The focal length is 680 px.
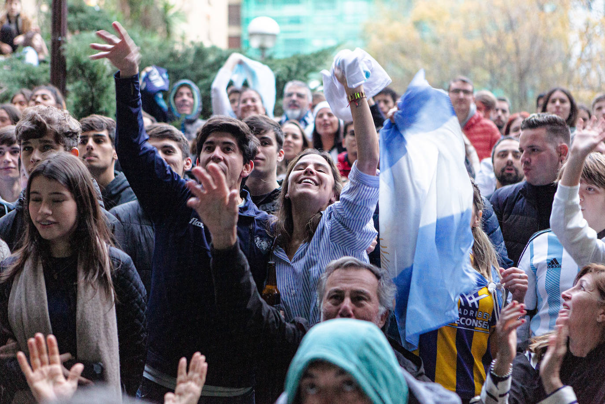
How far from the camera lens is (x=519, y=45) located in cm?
2116

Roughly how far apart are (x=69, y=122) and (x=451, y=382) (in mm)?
2548

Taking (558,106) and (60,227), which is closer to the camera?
(60,227)

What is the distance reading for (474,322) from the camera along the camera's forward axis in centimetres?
334

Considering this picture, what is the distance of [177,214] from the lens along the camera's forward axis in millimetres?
3258

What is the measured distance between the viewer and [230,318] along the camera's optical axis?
268 centimetres

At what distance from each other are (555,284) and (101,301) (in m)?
2.41

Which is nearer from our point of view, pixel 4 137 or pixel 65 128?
pixel 65 128

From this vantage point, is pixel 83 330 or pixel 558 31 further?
pixel 558 31

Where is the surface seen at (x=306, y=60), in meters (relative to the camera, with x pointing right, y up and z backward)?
(0.06, 2.19, -10.55)

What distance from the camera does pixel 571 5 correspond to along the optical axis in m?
17.6

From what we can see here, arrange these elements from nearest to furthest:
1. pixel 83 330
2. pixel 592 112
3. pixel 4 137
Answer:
pixel 83 330, pixel 4 137, pixel 592 112

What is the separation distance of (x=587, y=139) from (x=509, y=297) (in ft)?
3.00

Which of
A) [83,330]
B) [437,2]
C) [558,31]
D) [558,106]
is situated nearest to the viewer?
[83,330]

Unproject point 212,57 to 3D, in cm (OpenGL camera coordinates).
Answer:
(-136, 218, -1033)

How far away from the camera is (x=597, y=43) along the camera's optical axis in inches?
661

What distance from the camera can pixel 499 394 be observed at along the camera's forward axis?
8.93 ft

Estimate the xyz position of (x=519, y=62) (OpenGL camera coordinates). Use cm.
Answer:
(679, 434, -2127)

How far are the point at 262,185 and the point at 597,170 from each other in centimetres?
208

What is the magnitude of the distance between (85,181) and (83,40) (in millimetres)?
5323

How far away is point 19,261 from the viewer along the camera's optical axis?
9.84ft

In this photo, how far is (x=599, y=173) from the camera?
3895 millimetres

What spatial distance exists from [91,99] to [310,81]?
428 centimetres
